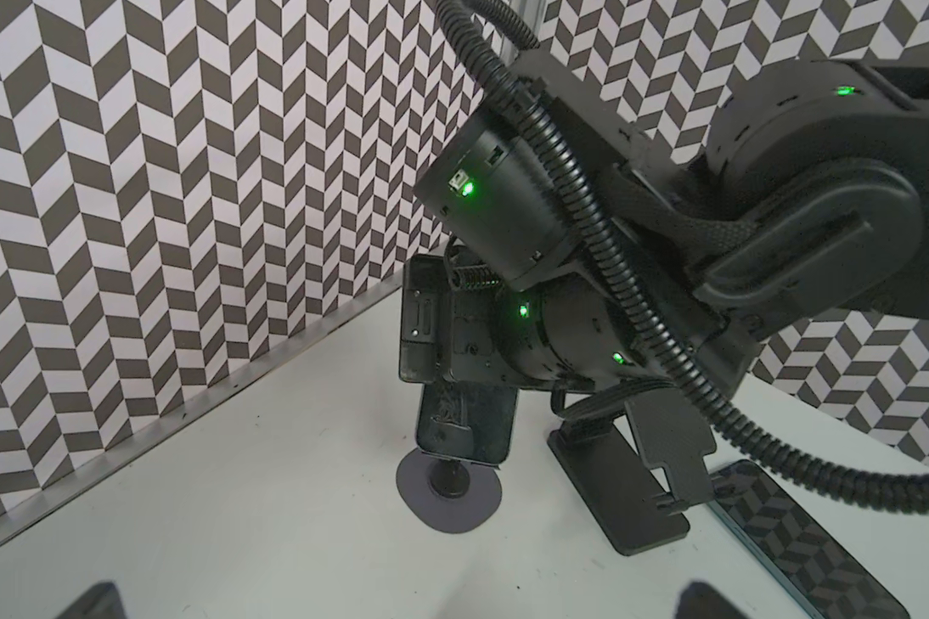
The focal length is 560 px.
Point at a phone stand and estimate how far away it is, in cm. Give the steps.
Position in the image: (470, 509)
Edges: (396, 483), (497, 506)
Apparent size = √((497 - 396)² + (506 - 483)²) = 104 px
Physical size ≈ 8.3 cm
Depth = focal length · physical size / apparent size = 560 · 8.3 / 104 = 44.7 cm
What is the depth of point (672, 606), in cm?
41.3
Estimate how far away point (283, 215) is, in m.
0.537
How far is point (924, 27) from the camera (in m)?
0.497
